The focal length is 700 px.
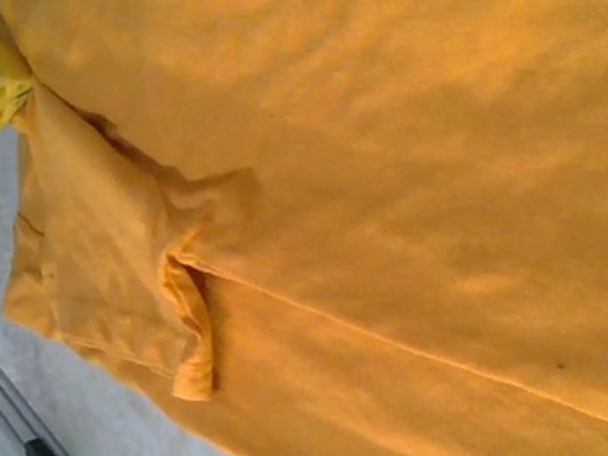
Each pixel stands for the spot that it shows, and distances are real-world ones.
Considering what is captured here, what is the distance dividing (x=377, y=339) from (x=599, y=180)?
0.282 feet

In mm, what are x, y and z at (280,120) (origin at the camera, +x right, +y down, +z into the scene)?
(-8, -35, 234)

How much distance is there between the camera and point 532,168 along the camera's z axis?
167mm

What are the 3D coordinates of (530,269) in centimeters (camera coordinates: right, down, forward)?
(5.5, 1.0, 16.9)

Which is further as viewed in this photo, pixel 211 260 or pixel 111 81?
pixel 111 81

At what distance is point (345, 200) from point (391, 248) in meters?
0.023

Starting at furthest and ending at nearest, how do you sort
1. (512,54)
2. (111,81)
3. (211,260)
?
(111,81), (211,260), (512,54)

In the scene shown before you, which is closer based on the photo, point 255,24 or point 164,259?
point 255,24

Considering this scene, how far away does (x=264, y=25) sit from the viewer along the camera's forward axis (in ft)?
0.764

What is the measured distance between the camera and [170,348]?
30.8cm

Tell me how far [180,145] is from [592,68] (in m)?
0.167

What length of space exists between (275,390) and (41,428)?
1.076ft

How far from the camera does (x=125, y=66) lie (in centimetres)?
29.5

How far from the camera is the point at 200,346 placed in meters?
0.282

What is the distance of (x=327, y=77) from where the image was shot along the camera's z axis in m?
0.215

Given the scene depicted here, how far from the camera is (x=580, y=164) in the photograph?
0.158 m

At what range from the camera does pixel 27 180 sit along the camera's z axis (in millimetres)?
413

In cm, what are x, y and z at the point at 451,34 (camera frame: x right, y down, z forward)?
(3.7, -4.8, 18.1)

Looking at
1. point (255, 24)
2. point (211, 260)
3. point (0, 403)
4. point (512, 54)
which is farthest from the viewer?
point (0, 403)

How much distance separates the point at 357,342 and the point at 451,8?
10.3 centimetres

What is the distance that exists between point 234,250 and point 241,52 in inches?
2.72

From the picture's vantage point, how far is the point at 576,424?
0.166 meters

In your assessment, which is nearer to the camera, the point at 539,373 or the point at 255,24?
the point at 539,373
